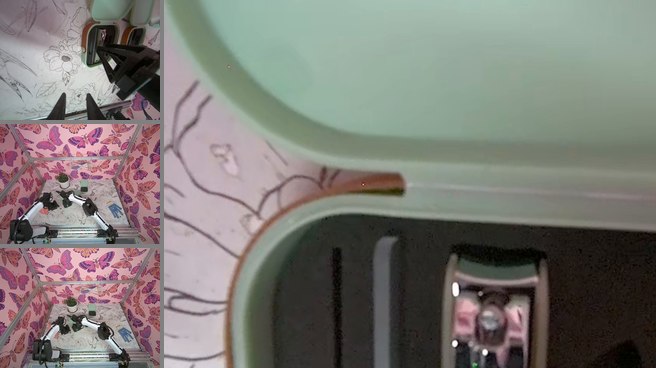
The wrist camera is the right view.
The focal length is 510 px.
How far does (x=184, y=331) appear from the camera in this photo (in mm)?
129

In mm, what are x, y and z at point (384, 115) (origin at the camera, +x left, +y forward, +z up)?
(3, 85, 10)

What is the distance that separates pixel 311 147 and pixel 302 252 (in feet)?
0.071

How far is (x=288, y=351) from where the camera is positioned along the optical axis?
10.4 centimetres

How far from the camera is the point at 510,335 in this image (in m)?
0.086

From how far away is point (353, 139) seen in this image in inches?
3.46

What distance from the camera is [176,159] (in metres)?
0.123

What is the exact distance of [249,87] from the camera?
0.291ft

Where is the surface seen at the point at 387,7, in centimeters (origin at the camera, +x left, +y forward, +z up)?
(0.2, 7.6, 2.3)

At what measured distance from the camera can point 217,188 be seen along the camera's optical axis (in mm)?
121

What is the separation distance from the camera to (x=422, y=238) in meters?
0.093

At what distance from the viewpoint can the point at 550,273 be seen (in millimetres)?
87

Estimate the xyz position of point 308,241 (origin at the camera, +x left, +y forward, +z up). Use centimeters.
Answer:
(1.8, 9.9, -1.0)
